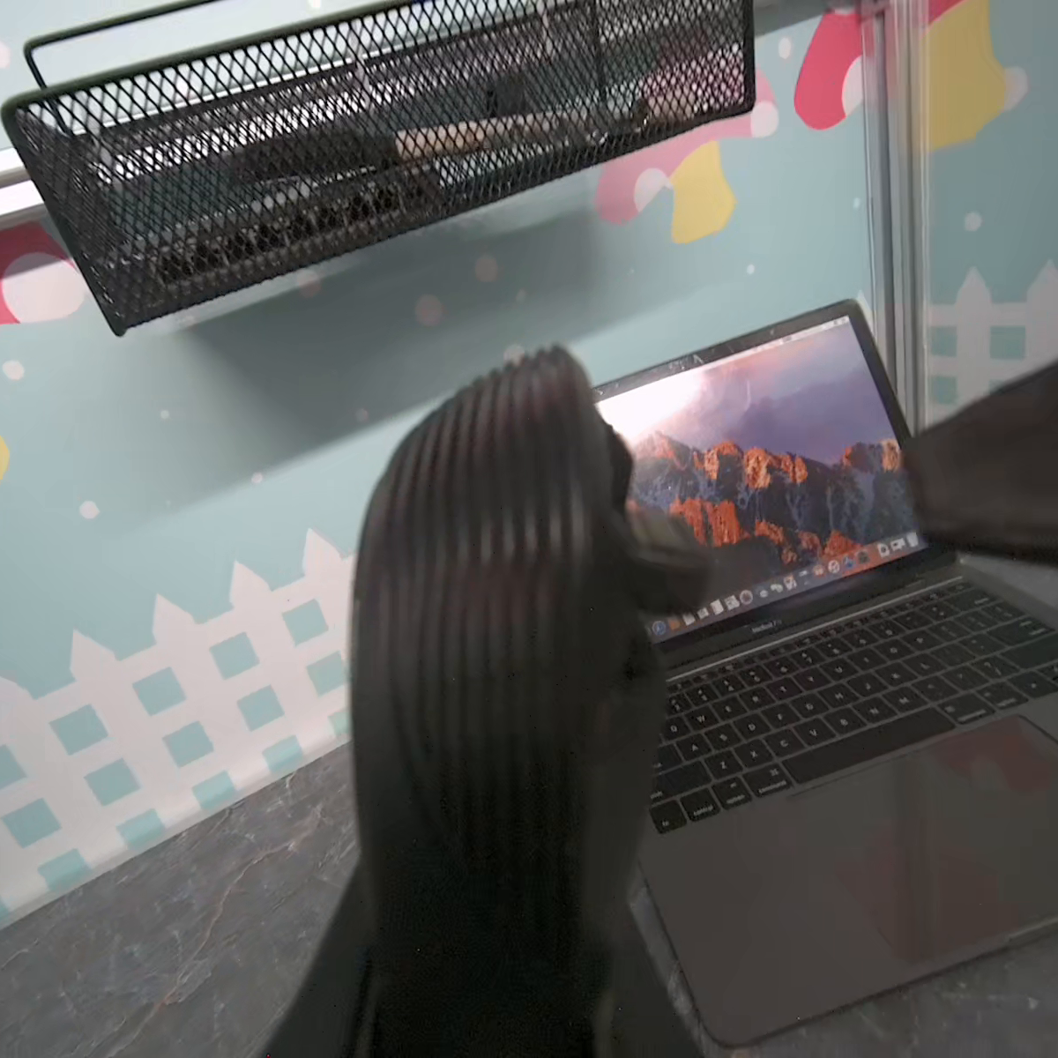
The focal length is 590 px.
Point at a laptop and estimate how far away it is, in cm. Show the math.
Pixel: (935, 777)
Opposite edges: (797, 317), (1026, 938)
Apparent size = sqrt((1026 - 797)**2 + (938 - 317)**2) = 662 px
True size ~ 38.3 cm
Depth = focal length * true size / apparent size = 590 * 38.3 / 662 = 34.1 cm
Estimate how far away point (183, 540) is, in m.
0.451
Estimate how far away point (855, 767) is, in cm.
33.2
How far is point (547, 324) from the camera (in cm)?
51.5
